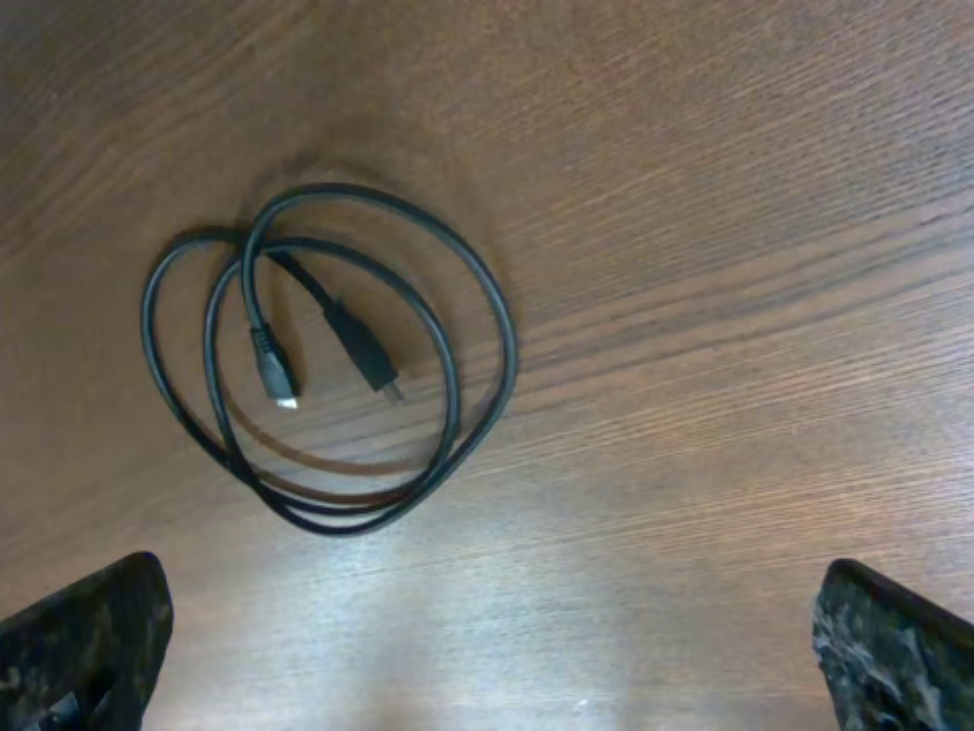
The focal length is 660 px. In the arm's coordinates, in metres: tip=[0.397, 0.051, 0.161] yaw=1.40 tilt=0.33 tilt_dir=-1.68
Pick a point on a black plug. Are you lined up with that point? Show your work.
Black plug: at (360, 342)
Where the gripper would land: (646, 267)
Error right in the picture ≈ -0.117 m
Error up in the picture ≈ -0.044 m
Picture right, in the arm's axes = (cos(yaw), sin(yaw)) = (cos(1.40), sin(1.40)) = (0.170, 0.985)
Picture up, in the arm's axes = (-sin(yaw), cos(yaw)) = (-0.985, 0.170)
Move = error right × picture right + error up × picture up = -0.117 × (0.170, 0.985) + (-0.044) × (-0.985, 0.170) = (0.023, -0.123) m
Goal = tip + move = (0.397, 0.051) + (0.023, -0.123) = (0.420, -0.072) m
Distance to move = √(0.023² + (-0.123)²) = 0.125 m
Lined up (within 0.02 m)? 0.125 ≥ 0.02, so no
